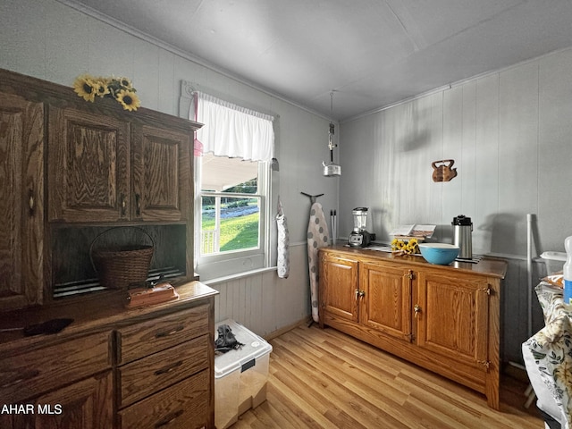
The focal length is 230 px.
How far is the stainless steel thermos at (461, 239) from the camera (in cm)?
194.5
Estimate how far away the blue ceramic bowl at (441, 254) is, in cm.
182.8
